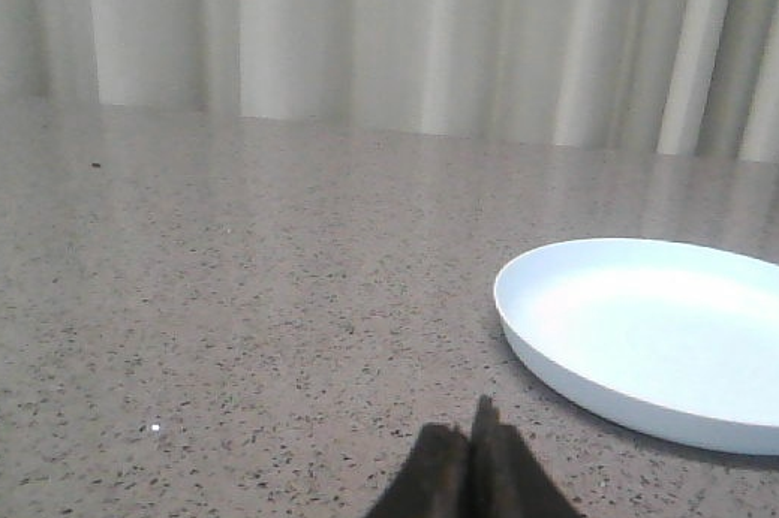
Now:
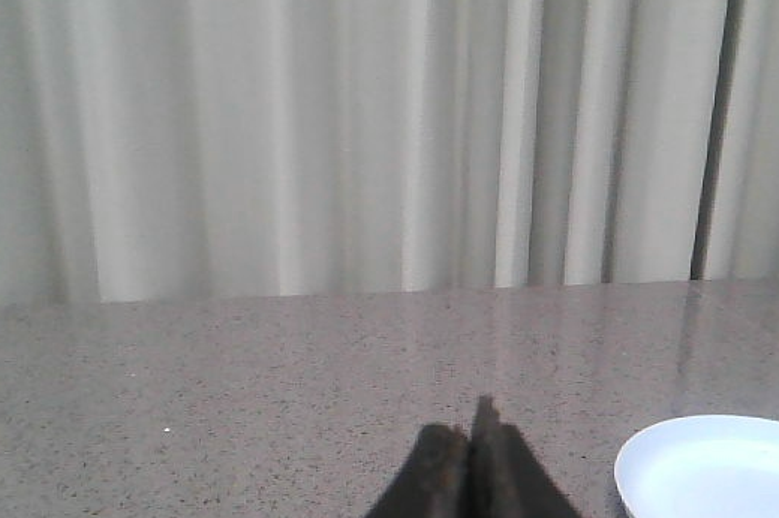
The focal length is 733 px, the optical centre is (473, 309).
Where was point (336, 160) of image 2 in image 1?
out of view
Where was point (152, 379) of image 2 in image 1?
[284, 176]
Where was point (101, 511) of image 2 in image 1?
[218, 266]
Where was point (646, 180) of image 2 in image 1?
out of view
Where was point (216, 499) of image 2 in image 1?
[341, 275]
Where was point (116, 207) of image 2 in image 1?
[264, 9]
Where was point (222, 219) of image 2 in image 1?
[371, 38]
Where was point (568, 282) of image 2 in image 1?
[743, 157]
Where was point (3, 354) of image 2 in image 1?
[140, 139]
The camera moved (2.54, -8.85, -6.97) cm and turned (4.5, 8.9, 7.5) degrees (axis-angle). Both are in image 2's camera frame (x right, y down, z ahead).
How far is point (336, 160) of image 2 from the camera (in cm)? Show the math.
In image 1: out of view, so can't triangulate
Depth by eye: about 77.7 cm
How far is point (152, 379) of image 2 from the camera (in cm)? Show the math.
In image 1: (284, 176)
Lens distortion: small
With the camera's turn undone = (284, 176) rotated by (-4.5, -8.9, -7.5) degrees = (146, 263)
Parallax in y = 263 - 379 = -116 px
Pixels from centre = 263 - 309 = -46 px
Depth = (focal length * move down - pixels from centre * move ahead) / parallax = (733 * (-8.85) - (-46) * (-6.97)) / (-116) = (-6487.05 - 320.62) / (-116) = -6807.67 / (-116) = 58.7 cm
